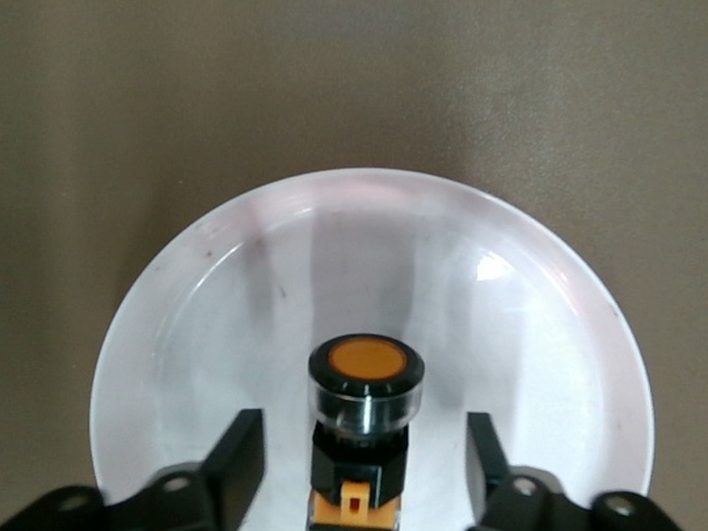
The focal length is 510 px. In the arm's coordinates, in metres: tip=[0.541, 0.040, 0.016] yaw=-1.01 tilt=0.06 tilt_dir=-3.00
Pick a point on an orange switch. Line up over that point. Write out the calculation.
Orange switch: at (363, 434)
Going straight down, the gripper lands at: (368, 437)
Gap right in the image: about 0.001 m
Gap up in the image: about 0.013 m
Image right, in the arm's axes = (cos(yaw), sin(yaw)) = (cos(-1.01), sin(-1.01)) = (0.532, -0.847)
Image up, in the arm's axes = (-sin(yaw), cos(yaw)) = (0.847, 0.532)
Move = gap right * image right + gap up * image up = 0.001 * (0.532, -0.847) + 0.013 * (0.847, 0.532) = (0.012, 0.006) m
Goal = tip + move = (0.541, 0.040) + (0.012, 0.006) = (0.553, 0.046) m
Distance to move = sqrt(0.012^2 + 0.006^2) = 0.013 m
Lined up before moving (within 0.02 m)? 0.013 < 0.02, so yes
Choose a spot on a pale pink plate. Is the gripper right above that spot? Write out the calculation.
Pale pink plate: at (215, 316)
Going straight down, the gripper lands at: (368, 437)
Gap right in the image: about -0.053 m
Gap up in the image: about 0.037 m
Image right, in the arm's axes = (cos(yaw), sin(yaw)) = (cos(-1.01), sin(-1.01)) = (0.532, -0.847)
Image up, in the arm's axes = (-sin(yaw), cos(yaw)) = (0.847, 0.532)
Move = gap right * image right + gap up * image up = -0.053 * (0.532, -0.847) + 0.037 * (0.847, 0.532) = (0.003, 0.065) m
Goal = tip + move = (0.541, 0.040) + (0.003, 0.065) = (0.544, 0.105) m
Distance to move = sqrt(0.003^2 + 0.065^2) = 0.065 m
Lined up (within 0.02 m)? 0.065 >= 0.02, so no
